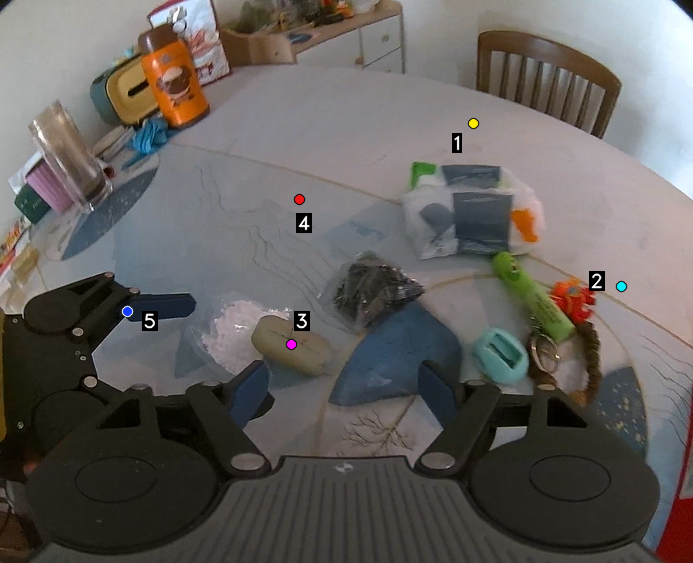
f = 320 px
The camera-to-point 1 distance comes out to 35.6 cm.
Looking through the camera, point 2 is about 21.0 cm away.
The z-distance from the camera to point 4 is 30.7 cm.
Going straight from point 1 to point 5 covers 42.5 cm.
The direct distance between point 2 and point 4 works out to 31.9 cm.
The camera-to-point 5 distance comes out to 18.1 cm.
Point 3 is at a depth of 19.4 cm.
